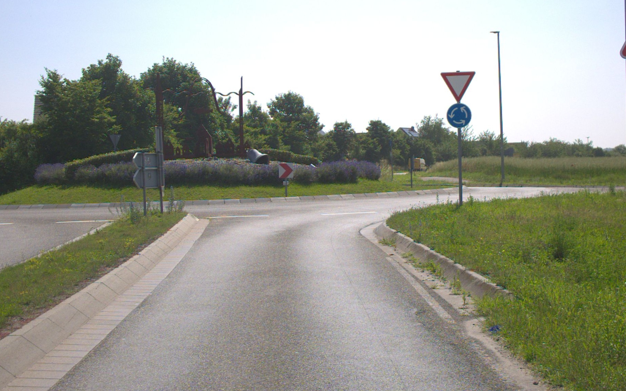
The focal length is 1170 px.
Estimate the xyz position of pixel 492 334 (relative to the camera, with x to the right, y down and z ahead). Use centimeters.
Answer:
(137, 106, 895)

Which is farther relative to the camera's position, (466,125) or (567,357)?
(466,125)

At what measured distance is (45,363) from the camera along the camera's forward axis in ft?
24.9

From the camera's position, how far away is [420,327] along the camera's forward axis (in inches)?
377

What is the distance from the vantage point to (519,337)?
29.4 ft

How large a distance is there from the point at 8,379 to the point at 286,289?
5742mm

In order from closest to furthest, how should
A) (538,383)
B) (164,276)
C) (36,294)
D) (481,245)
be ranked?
(538,383) → (36,294) → (164,276) → (481,245)

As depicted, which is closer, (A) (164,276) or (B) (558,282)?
(B) (558,282)

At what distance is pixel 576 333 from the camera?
8.14 m

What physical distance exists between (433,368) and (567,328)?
123 cm

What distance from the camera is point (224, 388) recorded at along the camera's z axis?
677cm

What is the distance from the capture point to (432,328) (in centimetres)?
947

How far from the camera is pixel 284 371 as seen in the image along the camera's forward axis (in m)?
7.31

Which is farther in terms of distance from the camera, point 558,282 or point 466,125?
point 466,125

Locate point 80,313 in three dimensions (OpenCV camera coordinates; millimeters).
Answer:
(-2005, 1005, 10068)

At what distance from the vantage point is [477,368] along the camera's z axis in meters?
7.50

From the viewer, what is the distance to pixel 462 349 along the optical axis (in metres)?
8.24

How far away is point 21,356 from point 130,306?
3.13m

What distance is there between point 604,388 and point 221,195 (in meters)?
34.7

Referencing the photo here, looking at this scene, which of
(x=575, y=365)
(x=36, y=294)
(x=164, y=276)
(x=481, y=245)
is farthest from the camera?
(x=481, y=245)

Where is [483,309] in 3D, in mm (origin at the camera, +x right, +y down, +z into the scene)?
(1543, 1031, 10615)

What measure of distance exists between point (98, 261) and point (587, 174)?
190 feet

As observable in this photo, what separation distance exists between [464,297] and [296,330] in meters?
2.77
